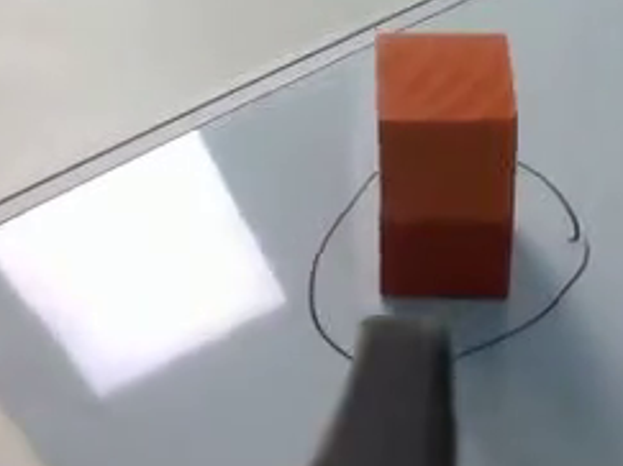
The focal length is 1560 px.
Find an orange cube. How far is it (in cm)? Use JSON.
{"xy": [447, 116], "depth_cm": 53.5}
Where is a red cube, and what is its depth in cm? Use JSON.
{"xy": [447, 254], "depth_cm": 58.3}
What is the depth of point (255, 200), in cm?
64.5
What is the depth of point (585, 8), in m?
0.76
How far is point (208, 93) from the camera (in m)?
0.70
